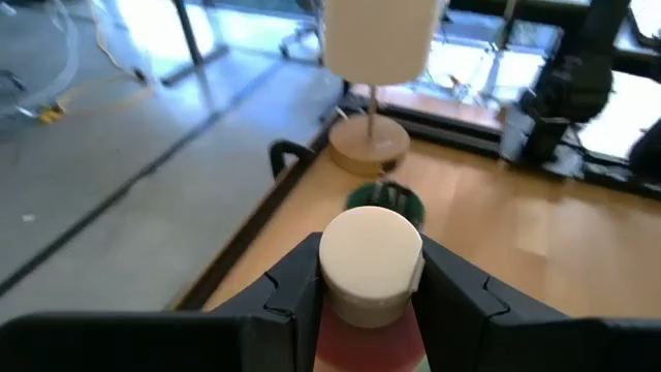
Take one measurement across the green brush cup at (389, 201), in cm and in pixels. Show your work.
Real size ≈ 7.8 cm
Opposite edges: (355, 191), (423, 211)
Size in the image = sqrt((423 - 355)^2 + (211 - 191)^2) = 71 px
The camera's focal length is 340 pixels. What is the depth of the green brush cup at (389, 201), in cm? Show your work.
Distance = focal length * real size / size in the image = 340 * 7.8 / 71 = 37.4 cm
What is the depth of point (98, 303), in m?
1.303
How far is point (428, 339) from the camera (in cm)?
8.4
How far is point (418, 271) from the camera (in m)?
0.085
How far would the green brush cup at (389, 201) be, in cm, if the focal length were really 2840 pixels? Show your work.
Distance = focal length * real size / size in the image = 2840 * 7.8 / 71 = 312.0 cm
